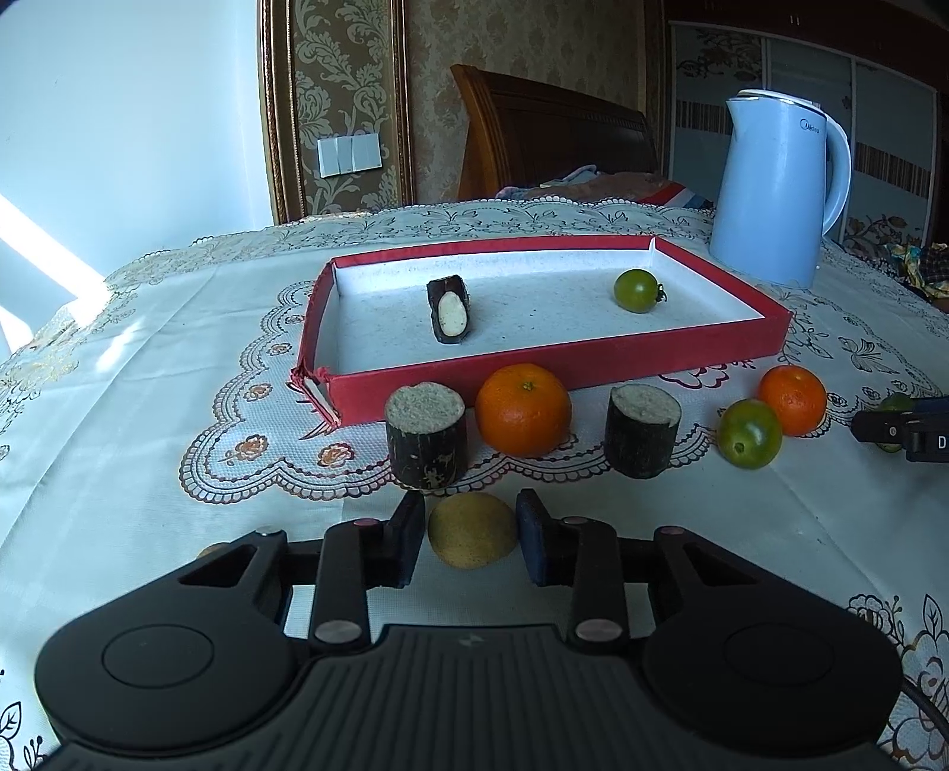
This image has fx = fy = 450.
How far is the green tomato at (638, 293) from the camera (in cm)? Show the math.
Actual size: about 3.4 cm
Edge pixels: (623, 272), (651, 310)
Size in the image = sqrt((651 - 623)^2 + (310 - 272)^2) = 47 px
Depth = focal length * actual size / size in the image = 450 * 3.4 / 47 = 32.6 cm
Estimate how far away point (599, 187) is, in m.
1.365
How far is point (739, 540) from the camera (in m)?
0.149
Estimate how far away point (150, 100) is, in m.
0.533
